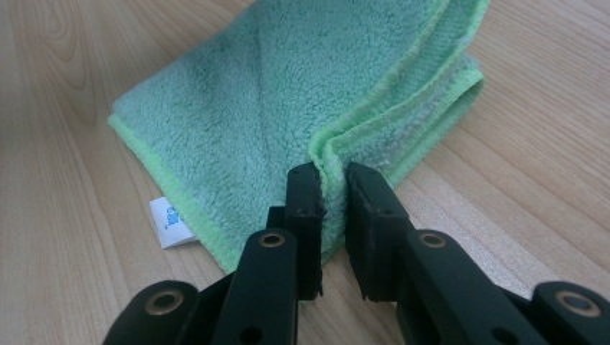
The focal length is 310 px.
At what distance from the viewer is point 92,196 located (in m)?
0.151

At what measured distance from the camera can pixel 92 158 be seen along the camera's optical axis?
0.538ft

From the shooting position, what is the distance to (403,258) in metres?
0.069

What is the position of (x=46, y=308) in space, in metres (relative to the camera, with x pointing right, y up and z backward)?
(-0.105, -0.056, -0.127)

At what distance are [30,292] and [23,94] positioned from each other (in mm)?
150

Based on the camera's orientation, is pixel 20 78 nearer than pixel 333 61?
No

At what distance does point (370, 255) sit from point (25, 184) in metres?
0.190

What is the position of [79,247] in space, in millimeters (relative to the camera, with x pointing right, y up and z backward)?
(-100, -34, -138)

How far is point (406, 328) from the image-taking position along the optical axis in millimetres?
67

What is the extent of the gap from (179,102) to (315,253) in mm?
111

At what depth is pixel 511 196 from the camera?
10.7cm

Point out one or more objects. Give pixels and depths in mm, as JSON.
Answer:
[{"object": "white label", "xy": [169, 222], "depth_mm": 129}]

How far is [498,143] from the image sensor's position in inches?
4.60

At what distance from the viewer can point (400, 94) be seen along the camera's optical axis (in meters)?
0.106

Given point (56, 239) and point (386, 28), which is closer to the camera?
point (386, 28)

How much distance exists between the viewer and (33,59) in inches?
9.11

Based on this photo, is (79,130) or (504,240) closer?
(504,240)

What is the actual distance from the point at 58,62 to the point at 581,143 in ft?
0.996
